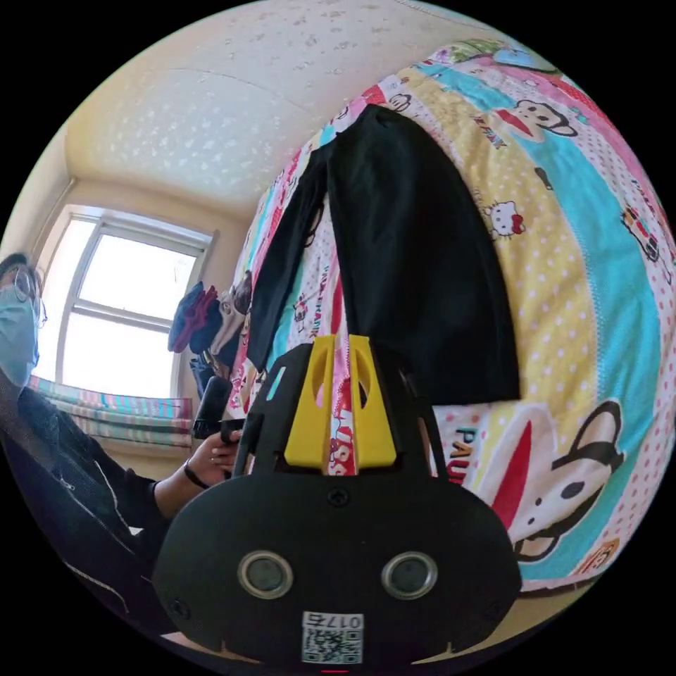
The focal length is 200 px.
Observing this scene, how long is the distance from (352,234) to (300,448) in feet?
1.062

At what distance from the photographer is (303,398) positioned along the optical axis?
0.079m

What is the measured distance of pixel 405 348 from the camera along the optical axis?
0.203 metres

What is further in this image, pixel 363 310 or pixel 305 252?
pixel 305 252

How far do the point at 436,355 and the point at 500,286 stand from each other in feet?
0.295

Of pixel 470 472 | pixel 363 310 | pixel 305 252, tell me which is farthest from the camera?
pixel 305 252

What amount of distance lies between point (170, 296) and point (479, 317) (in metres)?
1.890

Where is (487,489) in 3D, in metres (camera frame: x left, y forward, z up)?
(-0.122, 0.106, -0.119)

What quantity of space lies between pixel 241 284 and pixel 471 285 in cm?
83.4

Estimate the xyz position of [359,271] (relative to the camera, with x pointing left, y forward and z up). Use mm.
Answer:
(-30, 274, 105)

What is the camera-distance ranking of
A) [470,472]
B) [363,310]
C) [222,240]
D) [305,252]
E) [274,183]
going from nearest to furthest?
[470,472], [363,310], [305,252], [274,183], [222,240]

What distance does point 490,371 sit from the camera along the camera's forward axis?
0.135 m

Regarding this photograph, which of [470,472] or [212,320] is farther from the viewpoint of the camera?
[212,320]

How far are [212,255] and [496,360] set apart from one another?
1768 mm

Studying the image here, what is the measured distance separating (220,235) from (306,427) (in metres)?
1.815

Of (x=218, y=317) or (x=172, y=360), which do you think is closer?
(x=218, y=317)

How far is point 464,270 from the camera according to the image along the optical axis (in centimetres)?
16.3

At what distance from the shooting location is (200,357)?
2.517 feet

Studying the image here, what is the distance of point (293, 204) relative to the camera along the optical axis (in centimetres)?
49.6

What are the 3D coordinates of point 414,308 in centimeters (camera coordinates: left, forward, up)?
(-8.2, 20.1, 3.8)

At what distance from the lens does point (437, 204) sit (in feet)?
0.594

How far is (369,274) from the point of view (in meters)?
0.256

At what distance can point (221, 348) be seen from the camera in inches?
28.57
